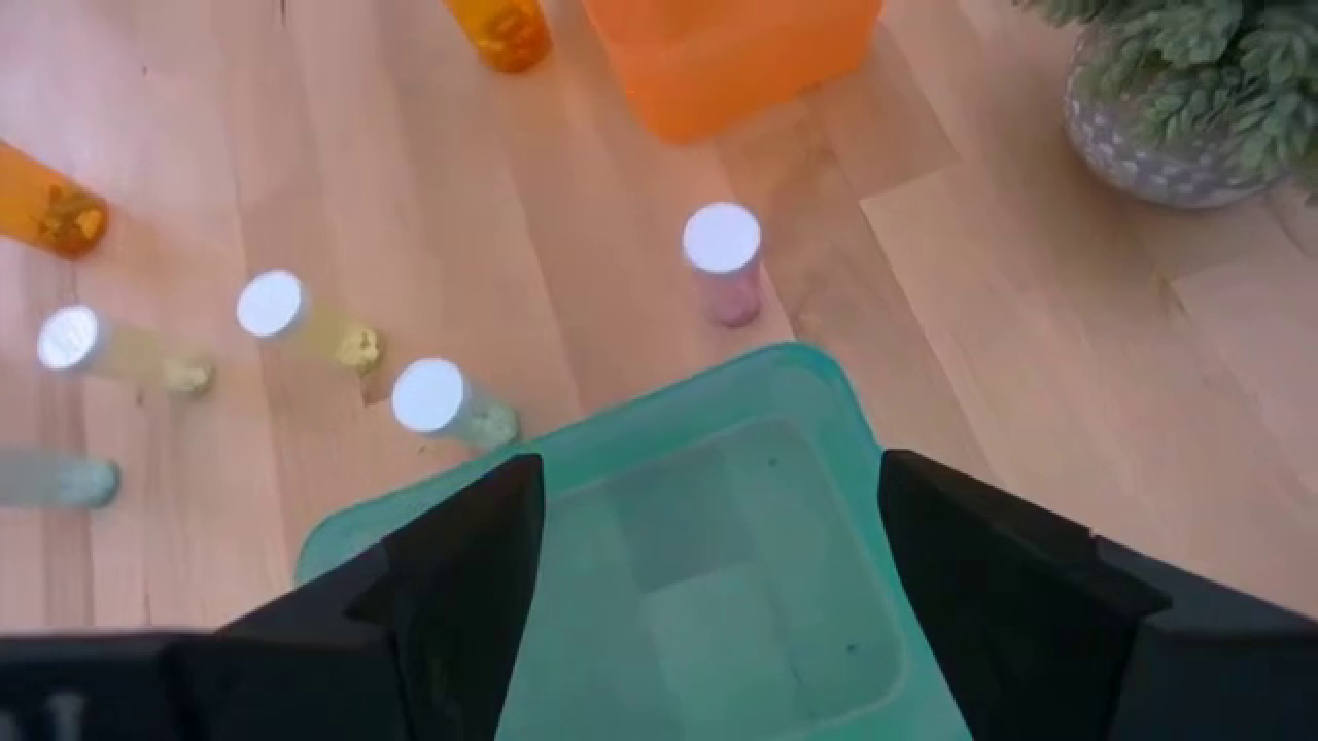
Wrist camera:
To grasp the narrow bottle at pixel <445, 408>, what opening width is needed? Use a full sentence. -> The true width of the narrow bottle at pixel <445, 408> is 23mm.
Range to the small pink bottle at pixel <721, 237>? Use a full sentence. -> The depth of the small pink bottle at pixel <721, 237> is 227mm.
